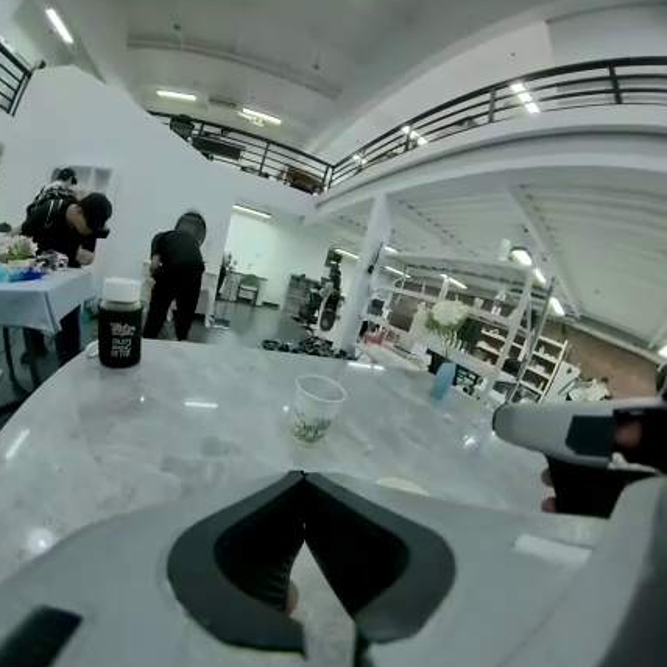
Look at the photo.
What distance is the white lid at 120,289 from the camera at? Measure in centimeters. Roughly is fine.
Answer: Estimated at 34 centimeters.
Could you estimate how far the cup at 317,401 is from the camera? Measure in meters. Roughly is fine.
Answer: 0.30 meters, roughly.
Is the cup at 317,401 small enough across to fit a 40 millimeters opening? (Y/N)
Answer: N
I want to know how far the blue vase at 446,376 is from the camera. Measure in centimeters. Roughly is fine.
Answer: Somewhere near 65 centimeters.
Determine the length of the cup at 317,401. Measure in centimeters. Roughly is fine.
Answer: 10 centimeters end to end.
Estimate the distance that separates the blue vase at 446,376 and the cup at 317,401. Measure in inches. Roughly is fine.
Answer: It's about 21 inches.
